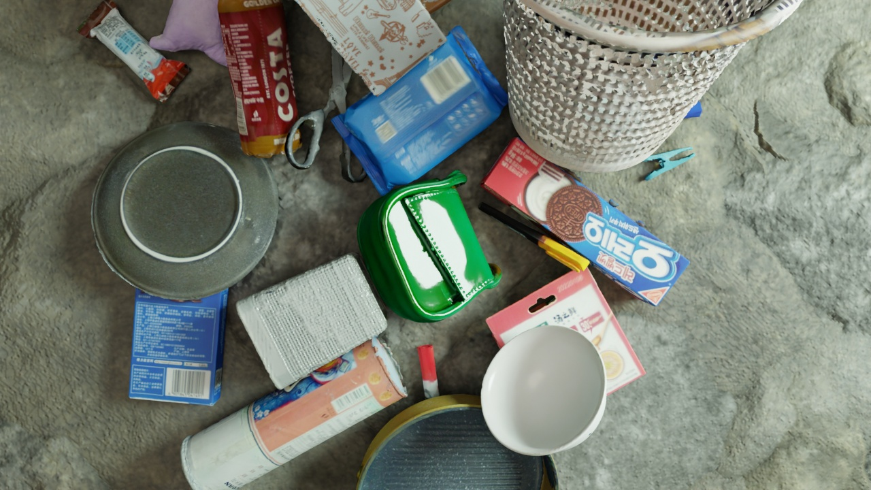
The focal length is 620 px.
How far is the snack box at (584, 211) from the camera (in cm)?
60.9
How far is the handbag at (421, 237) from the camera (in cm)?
59.5
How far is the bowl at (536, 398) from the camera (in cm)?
56.2
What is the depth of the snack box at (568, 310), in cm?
62.2
